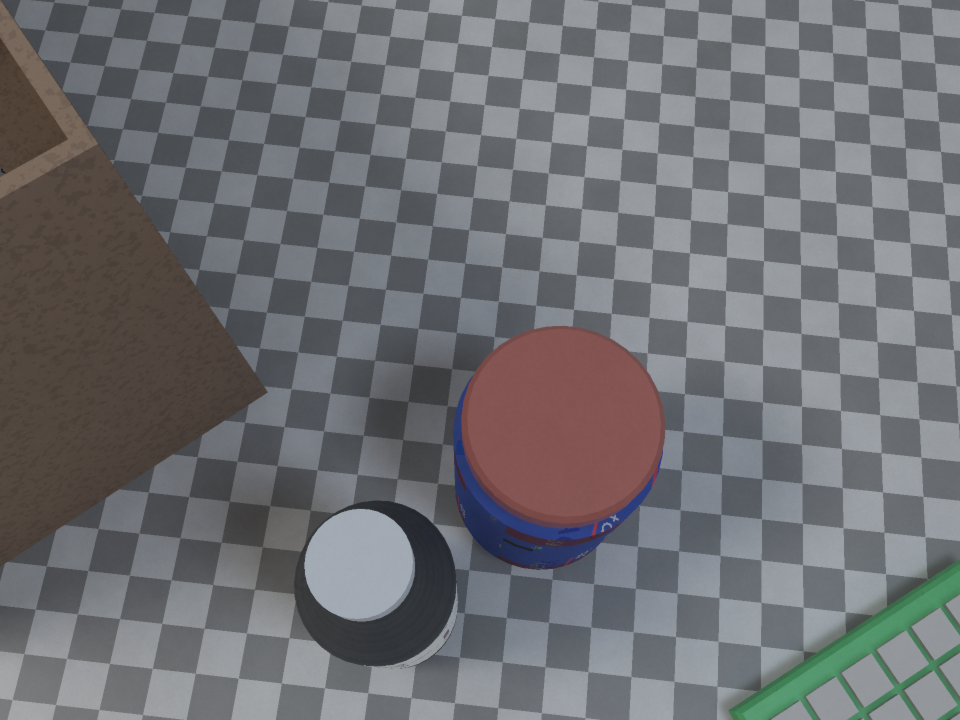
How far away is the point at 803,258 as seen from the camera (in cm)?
47.4

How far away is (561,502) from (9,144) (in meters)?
0.364

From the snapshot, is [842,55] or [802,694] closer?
[802,694]

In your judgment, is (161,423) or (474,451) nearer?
(474,451)

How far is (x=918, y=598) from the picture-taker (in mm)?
405

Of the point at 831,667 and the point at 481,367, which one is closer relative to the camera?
the point at 481,367

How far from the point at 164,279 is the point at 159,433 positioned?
0.393 feet

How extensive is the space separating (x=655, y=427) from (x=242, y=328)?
22.9cm

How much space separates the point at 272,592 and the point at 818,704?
241 millimetres

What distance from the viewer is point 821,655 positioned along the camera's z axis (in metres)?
0.399

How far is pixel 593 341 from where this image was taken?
327mm

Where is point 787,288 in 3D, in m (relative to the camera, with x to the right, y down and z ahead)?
(0.157, -0.036, 0.468)

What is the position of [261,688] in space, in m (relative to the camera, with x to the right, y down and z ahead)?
(-0.095, 0.144, 0.402)

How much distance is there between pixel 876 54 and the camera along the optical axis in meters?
0.516

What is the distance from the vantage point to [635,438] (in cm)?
31.6

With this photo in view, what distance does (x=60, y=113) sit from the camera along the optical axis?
24.0 cm

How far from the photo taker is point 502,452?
31.3cm
